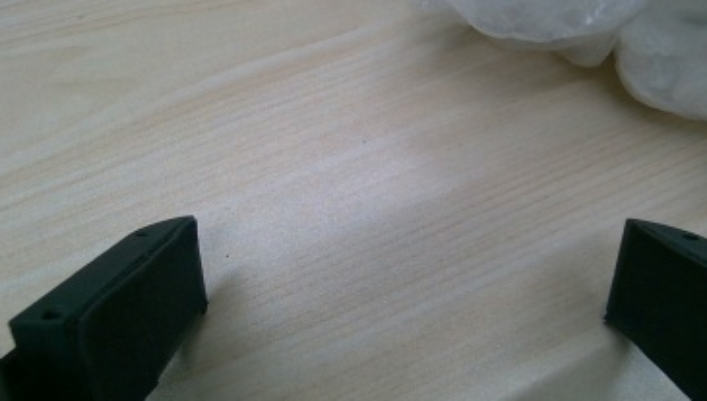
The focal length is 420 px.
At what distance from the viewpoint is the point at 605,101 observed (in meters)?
0.121

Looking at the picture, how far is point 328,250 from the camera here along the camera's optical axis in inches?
4.03

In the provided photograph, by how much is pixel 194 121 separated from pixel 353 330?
2.93 inches

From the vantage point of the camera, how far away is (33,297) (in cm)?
10.0

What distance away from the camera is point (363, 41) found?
0.135m

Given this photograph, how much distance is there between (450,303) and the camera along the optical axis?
95 mm

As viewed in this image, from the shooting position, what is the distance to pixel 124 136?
0.121 meters

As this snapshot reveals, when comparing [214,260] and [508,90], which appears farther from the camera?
[508,90]

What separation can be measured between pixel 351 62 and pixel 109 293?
0.096m

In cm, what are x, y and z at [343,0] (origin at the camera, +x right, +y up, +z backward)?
(-0.3, 6.8, -14.4)

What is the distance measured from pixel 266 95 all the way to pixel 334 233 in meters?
0.049

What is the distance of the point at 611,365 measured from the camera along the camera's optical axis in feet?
0.288

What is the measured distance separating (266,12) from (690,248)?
134 mm

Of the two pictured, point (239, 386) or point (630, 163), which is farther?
point (630, 163)

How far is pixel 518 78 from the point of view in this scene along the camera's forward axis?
4.95 inches

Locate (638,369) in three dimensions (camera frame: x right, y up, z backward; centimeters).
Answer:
(6.2, -3.6, -8.7)

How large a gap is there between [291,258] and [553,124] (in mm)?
81

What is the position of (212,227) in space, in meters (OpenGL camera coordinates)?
(-0.035, -0.007, -0.106)

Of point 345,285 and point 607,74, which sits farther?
point 607,74

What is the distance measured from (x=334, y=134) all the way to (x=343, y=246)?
0.034 metres

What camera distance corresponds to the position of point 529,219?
10.4 centimetres
